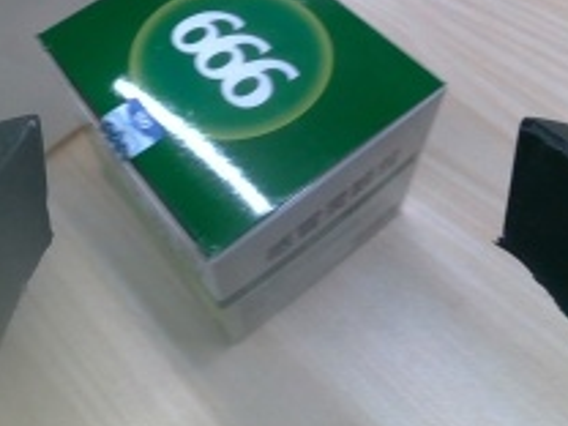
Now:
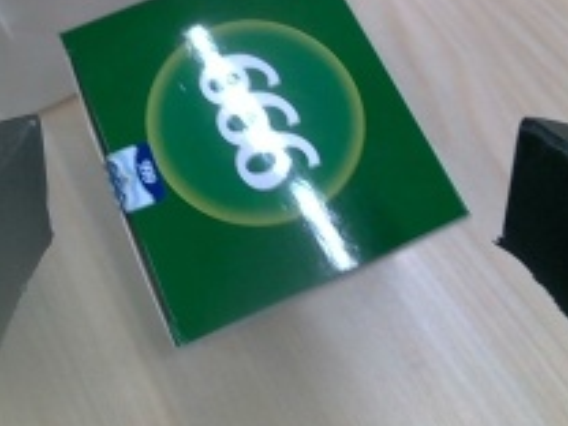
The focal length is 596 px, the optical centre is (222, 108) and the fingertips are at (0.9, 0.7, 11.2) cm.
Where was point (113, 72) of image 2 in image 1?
[92, 52]
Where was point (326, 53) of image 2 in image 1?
out of view
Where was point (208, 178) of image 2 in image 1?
[199, 110]
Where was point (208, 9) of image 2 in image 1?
out of view
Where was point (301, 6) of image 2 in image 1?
out of view
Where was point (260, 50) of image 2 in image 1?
[223, 5]
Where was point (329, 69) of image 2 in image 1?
[286, 8]
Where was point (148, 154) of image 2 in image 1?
[140, 106]
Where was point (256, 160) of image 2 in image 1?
[240, 86]
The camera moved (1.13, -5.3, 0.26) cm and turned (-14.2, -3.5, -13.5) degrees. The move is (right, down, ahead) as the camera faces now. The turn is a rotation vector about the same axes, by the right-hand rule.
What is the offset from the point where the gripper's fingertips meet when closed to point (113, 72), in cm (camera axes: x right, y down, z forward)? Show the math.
In image 1: (92, 52)
Lens distortion: small
Without the rotation = (92, 52) rotated by (14.2, 3.5, 13.5) degrees = (158, -128)
Parallax in y = -128 − 72 = -200 px
Pixels from centre = -128 − 108 = -236 px
Depth = (focal length × move down − pixels from centre × move ahead) / parallax = (596 × (-5.3) − (-236) × 0.26) / (-200) = (-3158.8 − (-61.36)) / (-200) = -3097.44 / (-200) = 15.5 cm
Right of the camera = (x − centre x) × depth / focal length = (113 − 222) × 15.5 / 596 = -2.8 cm
Down from the camera = (y − centre y) × depth / focal length = (72 − 108) × 15.5 / 596 = -0.9 cm
Offset = (right, down, depth) − fingertips = (-2.8, -0.9, 15.5) − (0.9, 0.7, 11.2) = (-3.7, -1.6, 4.3) cm
Is that point where the fingertips would close? no
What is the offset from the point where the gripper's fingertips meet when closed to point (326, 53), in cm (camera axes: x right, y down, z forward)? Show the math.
In image 1: out of view, so can't triangulate
Estimated depth ≈ 15.5 cm
Right of the camera = (x − centre x) × depth / focal length = (326 − 222) × 15.5 / 596 = 2.7 cm
Down from the camera = (y − centre y) × depth / focal length = (53 − 108) × 15.5 / 596 = -1.4 cm
Offset = (right, down, depth) − fingertips = (2.7, -1.4, 15.5) − (0.9, 0.7, 11.2) = (1.8, -2.1, 4.3) cm
Is that point where the fingertips would close? no
